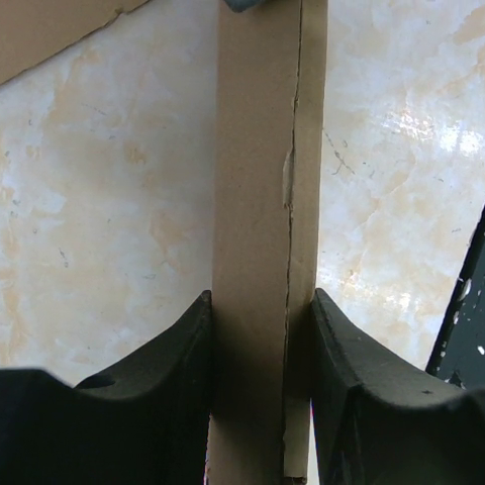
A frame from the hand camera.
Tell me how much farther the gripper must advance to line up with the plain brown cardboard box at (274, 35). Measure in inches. 1.5 inches
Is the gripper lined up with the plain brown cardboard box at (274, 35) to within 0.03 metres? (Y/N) N
